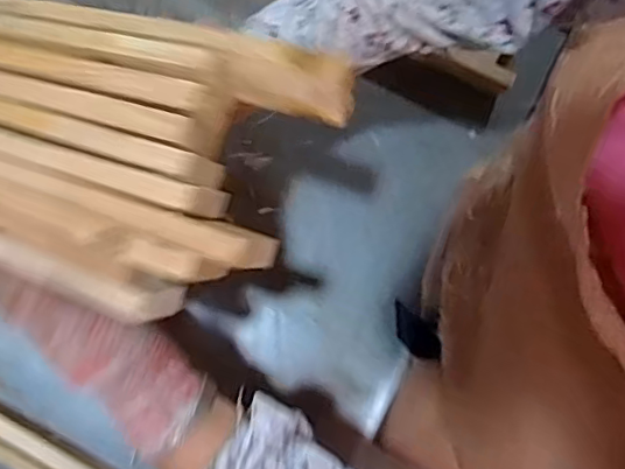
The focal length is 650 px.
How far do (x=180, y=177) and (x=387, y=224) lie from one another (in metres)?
0.326

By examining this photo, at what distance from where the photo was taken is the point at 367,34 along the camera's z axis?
416 millimetres

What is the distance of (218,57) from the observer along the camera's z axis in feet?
1.108

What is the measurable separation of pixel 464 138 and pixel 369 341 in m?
0.209

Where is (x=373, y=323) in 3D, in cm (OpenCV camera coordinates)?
(5.2, 7.9, 62.4)

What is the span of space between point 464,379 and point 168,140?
7.36 inches

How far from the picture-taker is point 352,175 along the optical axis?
0.627 meters

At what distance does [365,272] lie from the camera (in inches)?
24.53

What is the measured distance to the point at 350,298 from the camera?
2.035ft

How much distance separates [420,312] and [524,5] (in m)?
0.226

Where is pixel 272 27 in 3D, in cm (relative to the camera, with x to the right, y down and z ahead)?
(-2.7, -13.9, 42.5)

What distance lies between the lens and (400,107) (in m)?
0.639

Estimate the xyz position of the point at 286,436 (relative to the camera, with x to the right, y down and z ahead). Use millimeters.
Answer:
(-17, 113, 386)

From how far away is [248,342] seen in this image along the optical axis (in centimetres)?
60.6

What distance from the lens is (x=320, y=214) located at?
2.032 ft

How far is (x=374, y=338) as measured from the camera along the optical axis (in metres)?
0.623
